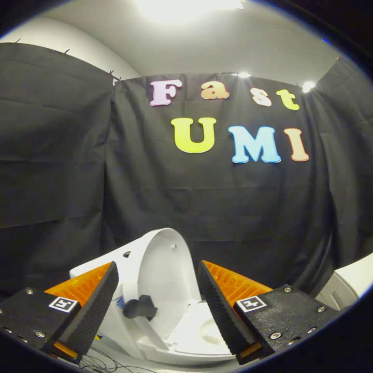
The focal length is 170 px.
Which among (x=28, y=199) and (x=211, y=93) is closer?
(x=28, y=199)

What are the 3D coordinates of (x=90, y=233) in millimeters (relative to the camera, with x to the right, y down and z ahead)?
(-611, 350, 904)

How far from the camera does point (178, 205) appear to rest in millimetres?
1094

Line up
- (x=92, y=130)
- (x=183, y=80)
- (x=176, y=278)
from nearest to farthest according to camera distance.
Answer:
(x=176, y=278)
(x=92, y=130)
(x=183, y=80)

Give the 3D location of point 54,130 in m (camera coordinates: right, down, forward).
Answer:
(-0.669, -0.345, 0.616)

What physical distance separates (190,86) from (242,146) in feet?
2.22

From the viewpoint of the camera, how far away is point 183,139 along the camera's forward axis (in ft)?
3.57

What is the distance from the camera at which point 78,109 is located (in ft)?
2.42

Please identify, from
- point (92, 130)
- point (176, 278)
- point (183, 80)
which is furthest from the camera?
point (183, 80)

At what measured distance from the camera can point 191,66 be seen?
1.80 metres

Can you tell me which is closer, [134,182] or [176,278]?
[176,278]

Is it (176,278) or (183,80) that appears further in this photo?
(183,80)

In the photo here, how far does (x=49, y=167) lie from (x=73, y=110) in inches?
16.53

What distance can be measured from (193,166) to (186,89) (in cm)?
70.9

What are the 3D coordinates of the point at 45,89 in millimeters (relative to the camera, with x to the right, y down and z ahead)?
(-695, -599, 461)

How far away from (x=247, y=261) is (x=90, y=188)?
1.22 metres

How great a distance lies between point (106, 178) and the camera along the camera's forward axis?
1039 millimetres

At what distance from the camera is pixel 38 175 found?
565 mm

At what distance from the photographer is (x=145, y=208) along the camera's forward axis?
3.572 ft

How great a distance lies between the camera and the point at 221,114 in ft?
3.54

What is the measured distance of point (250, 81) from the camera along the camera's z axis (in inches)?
41.80

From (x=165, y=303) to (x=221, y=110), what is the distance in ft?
4.23

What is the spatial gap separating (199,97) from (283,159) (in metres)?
0.79
